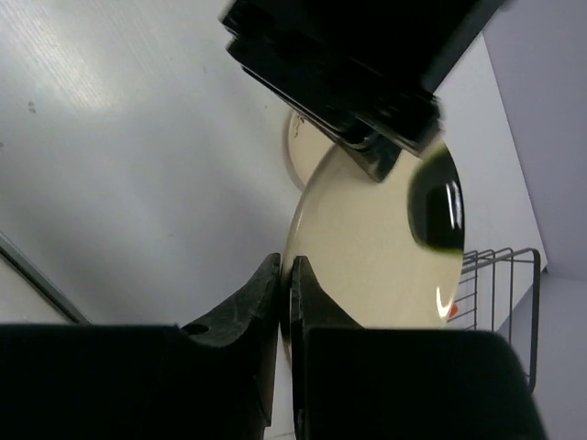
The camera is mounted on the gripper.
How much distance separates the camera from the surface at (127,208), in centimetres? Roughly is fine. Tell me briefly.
Close to 35 centimetres.
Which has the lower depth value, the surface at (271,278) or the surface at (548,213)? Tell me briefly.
Closer: the surface at (271,278)
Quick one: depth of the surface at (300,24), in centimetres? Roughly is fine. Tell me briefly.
Estimated at 10 centimetres.
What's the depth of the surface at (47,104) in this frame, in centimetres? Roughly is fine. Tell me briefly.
Looks like 31 centimetres.
